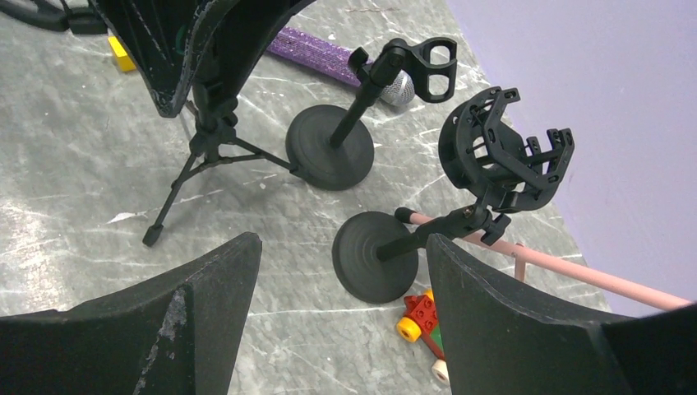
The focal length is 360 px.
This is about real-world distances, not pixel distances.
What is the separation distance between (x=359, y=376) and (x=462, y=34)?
1.941 ft

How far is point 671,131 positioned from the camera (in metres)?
0.452

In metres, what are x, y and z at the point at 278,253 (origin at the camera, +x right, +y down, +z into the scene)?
(-0.084, 0.064, 0.392)

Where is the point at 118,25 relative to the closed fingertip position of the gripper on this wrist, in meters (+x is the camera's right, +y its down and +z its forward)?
(-0.122, -0.111, 0.042)

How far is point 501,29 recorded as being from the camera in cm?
59.6

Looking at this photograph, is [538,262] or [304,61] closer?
[538,262]

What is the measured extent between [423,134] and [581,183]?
268mm

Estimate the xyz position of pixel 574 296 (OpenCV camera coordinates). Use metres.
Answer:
(0.339, 0.156, 0.547)

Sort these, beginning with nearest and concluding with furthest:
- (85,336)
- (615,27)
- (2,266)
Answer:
(85,336) < (2,266) < (615,27)

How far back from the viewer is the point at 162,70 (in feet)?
0.674

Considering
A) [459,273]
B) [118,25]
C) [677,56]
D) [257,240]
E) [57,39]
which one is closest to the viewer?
[459,273]

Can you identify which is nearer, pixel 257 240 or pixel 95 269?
pixel 257 240

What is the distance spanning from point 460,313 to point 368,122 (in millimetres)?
422

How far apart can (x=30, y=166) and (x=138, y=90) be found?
0.125 m

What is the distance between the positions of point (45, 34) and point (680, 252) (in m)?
0.812

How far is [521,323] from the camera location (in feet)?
0.209

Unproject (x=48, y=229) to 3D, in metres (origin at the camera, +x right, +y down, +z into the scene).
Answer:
(-0.277, 0.030, 0.319)

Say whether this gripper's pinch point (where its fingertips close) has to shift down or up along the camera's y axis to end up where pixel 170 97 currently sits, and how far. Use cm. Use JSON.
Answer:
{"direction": "up", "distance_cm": 7.8}

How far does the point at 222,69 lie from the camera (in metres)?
0.253

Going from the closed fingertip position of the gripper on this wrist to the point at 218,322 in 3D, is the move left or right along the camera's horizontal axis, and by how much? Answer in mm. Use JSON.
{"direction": "left", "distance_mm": 35}

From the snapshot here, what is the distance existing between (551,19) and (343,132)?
1.250ft

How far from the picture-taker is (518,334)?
6.5 centimetres

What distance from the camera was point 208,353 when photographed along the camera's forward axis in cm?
10.0

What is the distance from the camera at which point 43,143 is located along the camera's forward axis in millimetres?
339

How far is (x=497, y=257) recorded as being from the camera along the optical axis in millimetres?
507

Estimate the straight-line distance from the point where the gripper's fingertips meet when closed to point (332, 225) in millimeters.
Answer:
280

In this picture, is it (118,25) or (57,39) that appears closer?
(118,25)
